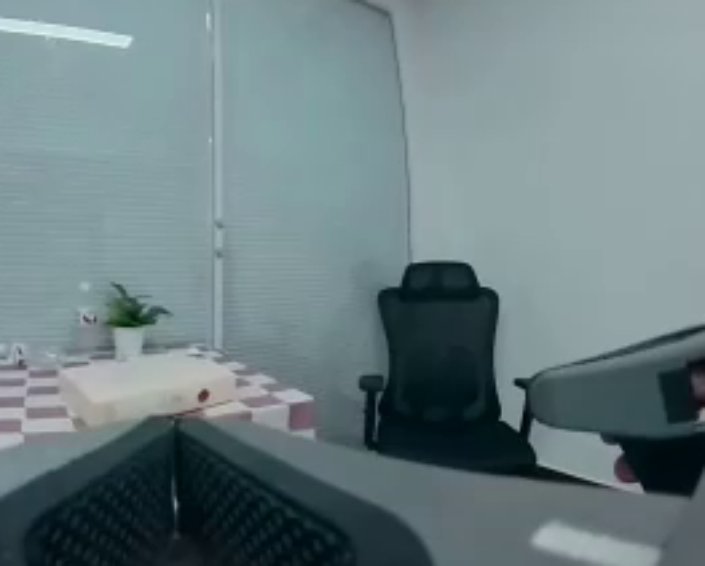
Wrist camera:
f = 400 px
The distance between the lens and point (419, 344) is 185.4 cm.
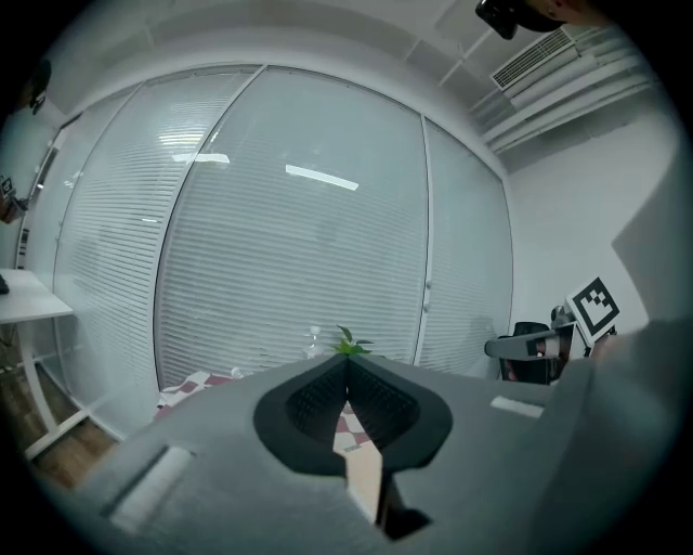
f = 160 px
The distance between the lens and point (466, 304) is 79.5 cm.
